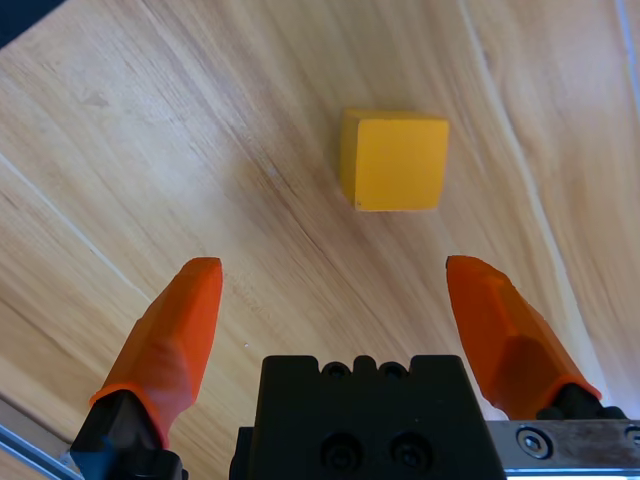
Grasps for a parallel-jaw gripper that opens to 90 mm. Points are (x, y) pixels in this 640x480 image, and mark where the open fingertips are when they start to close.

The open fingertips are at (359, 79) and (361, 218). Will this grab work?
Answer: Yes

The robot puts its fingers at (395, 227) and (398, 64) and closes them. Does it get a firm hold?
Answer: Yes

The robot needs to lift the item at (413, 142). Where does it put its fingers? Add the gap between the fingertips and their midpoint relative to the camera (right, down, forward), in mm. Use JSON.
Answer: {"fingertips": [[374, 218], [391, 78]], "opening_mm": 68, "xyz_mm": [31, -47, 192]}

